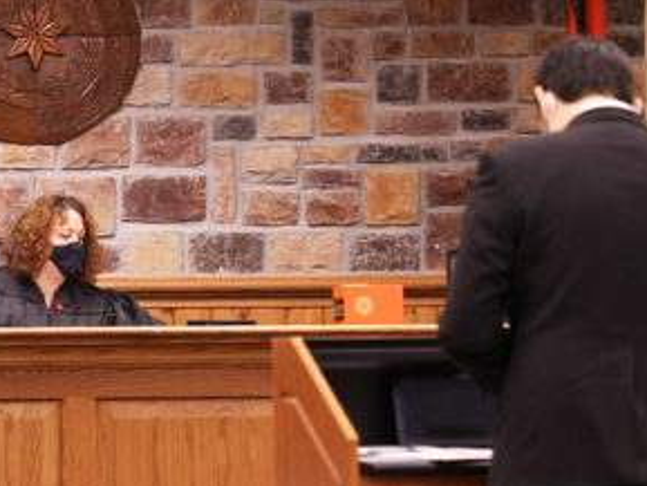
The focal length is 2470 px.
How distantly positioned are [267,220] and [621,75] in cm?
599

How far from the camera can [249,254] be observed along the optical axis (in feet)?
33.9

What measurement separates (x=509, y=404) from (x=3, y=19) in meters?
6.21

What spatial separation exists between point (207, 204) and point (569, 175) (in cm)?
610

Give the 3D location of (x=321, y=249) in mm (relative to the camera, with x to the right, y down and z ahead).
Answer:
(-10, 28, 10402)

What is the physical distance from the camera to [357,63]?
34.2 ft

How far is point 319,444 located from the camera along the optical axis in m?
4.59

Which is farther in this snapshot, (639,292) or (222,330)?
(222,330)

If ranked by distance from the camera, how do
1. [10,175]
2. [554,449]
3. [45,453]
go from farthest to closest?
[10,175], [45,453], [554,449]

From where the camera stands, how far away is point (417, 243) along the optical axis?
34.4 feet

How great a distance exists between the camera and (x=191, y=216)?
10.3m

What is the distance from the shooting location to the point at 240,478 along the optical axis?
7.16 m

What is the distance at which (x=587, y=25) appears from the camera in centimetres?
1016

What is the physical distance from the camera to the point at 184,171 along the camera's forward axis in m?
10.3

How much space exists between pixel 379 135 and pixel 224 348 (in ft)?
11.0

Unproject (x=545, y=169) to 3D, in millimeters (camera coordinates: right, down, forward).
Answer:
(380, -127, 4273)

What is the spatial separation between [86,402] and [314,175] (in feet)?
11.2

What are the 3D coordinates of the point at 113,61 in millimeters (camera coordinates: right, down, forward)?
(-874, -755, 10225)

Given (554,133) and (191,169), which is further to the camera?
(191,169)

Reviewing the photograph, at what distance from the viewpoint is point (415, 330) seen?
5755 mm

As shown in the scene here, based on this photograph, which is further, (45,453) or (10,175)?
(10,175)

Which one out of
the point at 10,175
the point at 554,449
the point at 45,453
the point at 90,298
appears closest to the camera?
the point at 554,449

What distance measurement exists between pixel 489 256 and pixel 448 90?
6.32 metres
